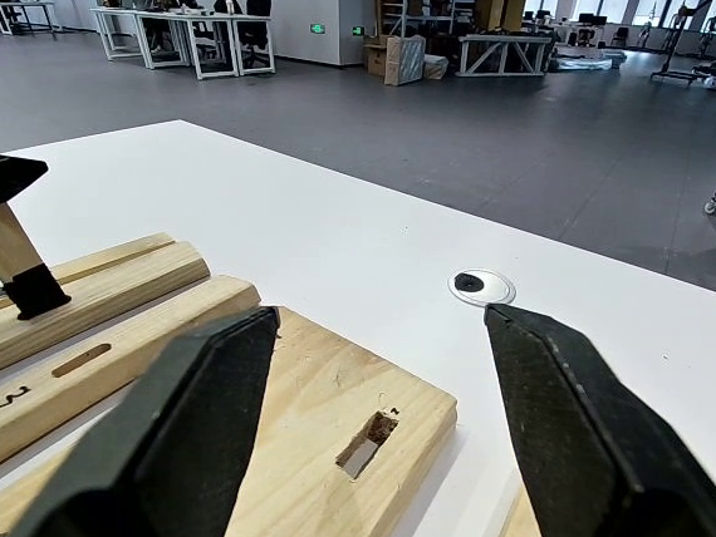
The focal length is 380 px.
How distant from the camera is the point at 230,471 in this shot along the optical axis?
7.1 cm

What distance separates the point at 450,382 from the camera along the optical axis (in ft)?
0.79

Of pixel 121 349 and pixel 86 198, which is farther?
pixel 86 198

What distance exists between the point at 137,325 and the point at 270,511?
0.16m

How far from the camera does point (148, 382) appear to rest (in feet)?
0.20

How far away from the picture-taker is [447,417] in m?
0.19

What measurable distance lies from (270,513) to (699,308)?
14.13 inches

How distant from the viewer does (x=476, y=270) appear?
35.1cm

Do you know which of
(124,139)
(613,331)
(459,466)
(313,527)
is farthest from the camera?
(124,139)

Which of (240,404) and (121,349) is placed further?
(121,349)

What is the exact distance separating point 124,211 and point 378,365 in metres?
0.38

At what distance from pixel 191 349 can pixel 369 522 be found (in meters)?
0.12

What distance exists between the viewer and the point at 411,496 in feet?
0.56

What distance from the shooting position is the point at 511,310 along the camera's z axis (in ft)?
0.26

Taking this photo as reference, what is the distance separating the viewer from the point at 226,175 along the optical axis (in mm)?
542

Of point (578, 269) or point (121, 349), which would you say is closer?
point (121, 349)

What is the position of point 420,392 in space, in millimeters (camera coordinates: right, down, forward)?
(34, 67, 202)

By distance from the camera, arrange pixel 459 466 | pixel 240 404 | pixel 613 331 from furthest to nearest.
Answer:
pixel 613 331 > pixel 459 466 > pixel 240 404

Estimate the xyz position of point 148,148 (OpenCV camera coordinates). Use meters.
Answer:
(-0.324, -0.185, 0.622)

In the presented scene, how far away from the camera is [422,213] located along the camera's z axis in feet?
1.48

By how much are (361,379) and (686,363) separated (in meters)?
0.23

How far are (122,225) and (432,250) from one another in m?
0.33

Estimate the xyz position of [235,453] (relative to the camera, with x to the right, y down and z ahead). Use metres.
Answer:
(-0.024, 0.036, 0.074)
